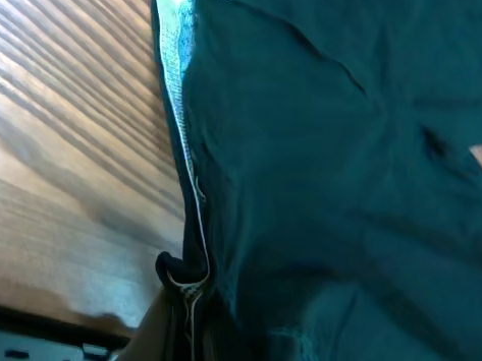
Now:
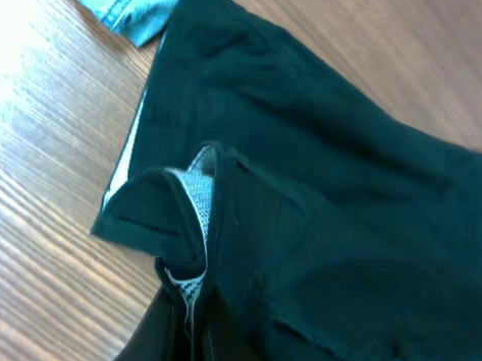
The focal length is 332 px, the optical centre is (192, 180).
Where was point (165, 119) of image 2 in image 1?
out of view
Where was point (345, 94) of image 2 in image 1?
out of view
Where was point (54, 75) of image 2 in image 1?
out of view
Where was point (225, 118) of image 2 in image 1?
out of view
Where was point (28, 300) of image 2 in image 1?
[62, 51]
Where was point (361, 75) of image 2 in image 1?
out of view
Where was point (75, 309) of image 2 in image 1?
[122, 69]
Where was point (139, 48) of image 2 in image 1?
out of view
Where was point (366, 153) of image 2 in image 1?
out of view
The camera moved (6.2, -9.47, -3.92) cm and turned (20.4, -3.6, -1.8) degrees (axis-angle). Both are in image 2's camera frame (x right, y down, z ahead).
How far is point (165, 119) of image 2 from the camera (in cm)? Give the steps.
Match in image 1: out of view, so can't triangulate
Depth by eye ~ 26.8 cm
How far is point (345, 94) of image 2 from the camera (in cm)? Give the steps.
Match in image 1: out of view, so can't triangulate
Depth by eye ~ 31.2 cm
